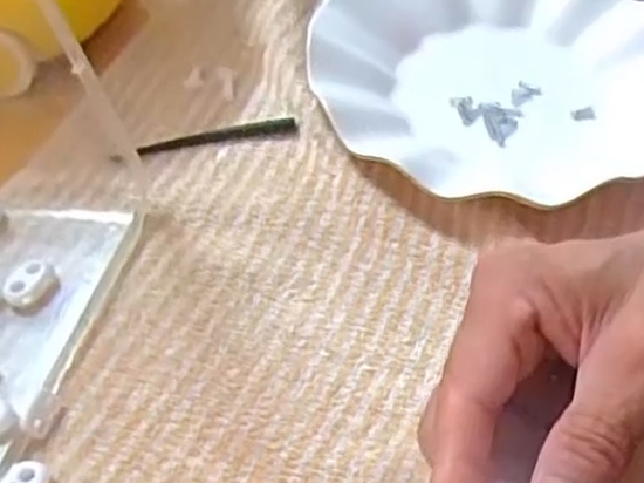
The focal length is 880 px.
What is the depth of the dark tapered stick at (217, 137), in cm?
41.5
